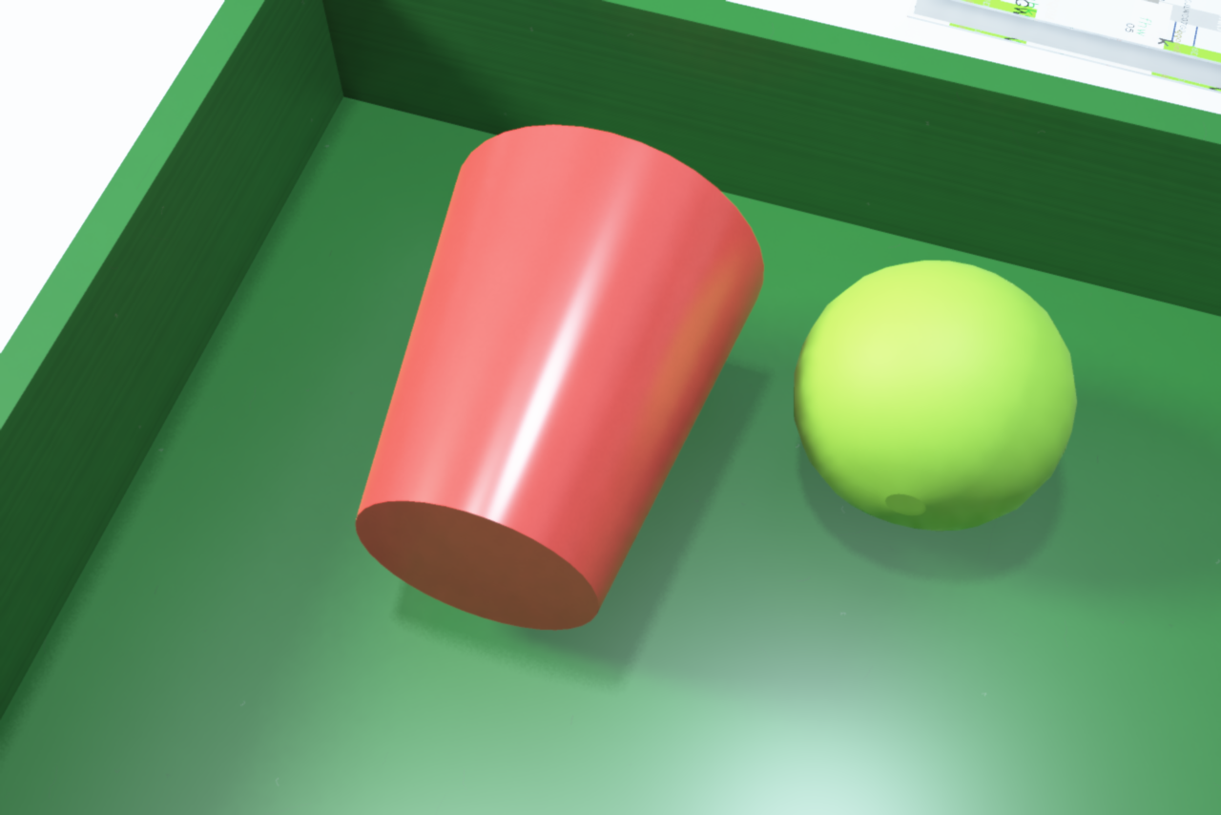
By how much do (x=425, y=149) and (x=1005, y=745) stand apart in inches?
10.40

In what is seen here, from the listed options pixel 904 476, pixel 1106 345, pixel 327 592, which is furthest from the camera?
pixel 1106 345

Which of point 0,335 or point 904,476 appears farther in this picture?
point 0,335

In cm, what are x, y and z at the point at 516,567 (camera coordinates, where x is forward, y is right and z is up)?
(35.2, -2.3, -3.9)

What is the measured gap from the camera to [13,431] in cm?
35.6

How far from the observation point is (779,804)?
377mm

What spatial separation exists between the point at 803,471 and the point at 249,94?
0.651 ft

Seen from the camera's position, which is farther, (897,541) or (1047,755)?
(897,541)

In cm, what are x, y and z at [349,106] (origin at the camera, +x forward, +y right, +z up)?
(49.8, -9.0, 10.3)

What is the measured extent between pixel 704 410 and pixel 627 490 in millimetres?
89

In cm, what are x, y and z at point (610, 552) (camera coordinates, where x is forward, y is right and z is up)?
(35.2, 0.0, -3.5)

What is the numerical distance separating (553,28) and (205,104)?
10.6 centimetres

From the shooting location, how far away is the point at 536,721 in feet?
1.27

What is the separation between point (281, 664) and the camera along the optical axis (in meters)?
0.40

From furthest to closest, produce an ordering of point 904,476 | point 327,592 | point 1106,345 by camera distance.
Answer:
1. point 1106,345
2. point 327,592
3. point 904,476

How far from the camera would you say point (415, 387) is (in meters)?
0.36

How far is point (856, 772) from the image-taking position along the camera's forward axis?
381 mm

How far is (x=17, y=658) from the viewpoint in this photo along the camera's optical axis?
388mm

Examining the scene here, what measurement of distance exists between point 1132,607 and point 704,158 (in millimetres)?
189

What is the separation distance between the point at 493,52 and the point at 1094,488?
0.23m

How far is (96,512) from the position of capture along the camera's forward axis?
0.41 m

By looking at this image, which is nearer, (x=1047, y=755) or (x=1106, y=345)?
(x=1047, y=755)

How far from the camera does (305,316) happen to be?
454 millimetres
